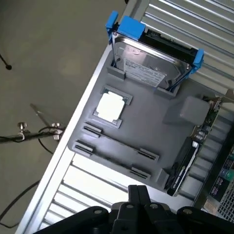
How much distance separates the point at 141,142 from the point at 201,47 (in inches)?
8.62

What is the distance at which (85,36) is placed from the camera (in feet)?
4.169

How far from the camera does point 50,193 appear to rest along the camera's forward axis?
1.187ft

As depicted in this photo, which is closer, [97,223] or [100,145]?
[97,223]

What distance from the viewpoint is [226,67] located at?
363mm

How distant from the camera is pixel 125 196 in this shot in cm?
35.8

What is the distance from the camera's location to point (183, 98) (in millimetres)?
354

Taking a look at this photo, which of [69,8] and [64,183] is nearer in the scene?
[64,183]

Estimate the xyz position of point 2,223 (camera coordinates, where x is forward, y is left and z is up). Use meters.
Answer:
(1.224, 0.731, -0.682)

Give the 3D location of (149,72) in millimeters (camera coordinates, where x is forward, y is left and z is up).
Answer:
(276, -47, 63)

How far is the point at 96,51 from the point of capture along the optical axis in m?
1.259

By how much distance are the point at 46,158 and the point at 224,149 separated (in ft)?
3.681

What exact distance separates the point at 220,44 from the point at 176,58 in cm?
22.3

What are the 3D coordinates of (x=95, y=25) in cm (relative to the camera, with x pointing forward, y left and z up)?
(127.2, 14.3, 60.4)

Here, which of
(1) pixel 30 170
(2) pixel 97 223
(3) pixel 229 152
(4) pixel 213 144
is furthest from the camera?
(1) pixel 30 170

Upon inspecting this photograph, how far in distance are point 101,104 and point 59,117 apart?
0.960 meters

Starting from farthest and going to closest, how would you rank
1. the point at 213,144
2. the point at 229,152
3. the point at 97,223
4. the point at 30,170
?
1. the point at 30,170
2. the point at 213,144
3. the point at 229,152
4. the point at 97,223

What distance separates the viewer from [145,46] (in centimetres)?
21.2

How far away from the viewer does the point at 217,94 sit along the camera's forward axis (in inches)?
14.25

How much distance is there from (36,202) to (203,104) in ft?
1.116

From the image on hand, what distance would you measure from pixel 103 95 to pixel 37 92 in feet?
3.436

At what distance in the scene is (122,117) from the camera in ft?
1.164

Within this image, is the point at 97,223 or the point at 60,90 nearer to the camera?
the point at 97,223
